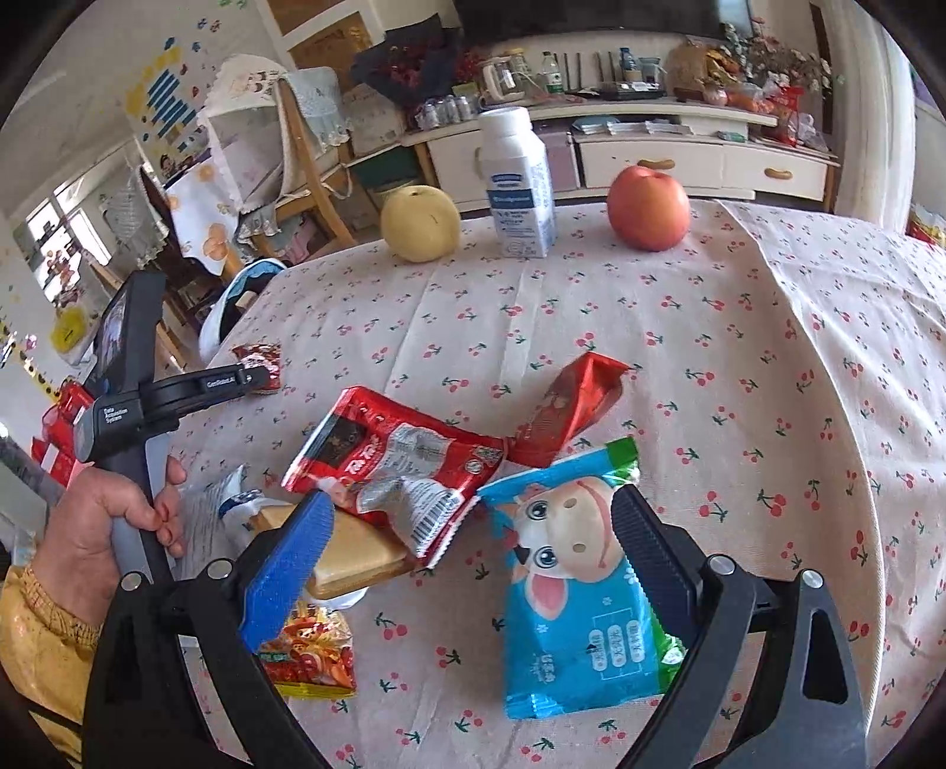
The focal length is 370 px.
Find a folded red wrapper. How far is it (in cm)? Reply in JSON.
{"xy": [574, 403], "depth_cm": 15.7}
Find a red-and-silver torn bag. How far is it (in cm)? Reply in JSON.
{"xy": [402, 456], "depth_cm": 19.0}
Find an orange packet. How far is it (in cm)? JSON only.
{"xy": [308, 651], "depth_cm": 11.9}
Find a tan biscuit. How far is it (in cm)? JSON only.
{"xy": [349, 556], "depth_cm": 14.0}
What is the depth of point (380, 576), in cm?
14.6
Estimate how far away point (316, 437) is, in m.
0.203
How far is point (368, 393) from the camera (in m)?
0.219
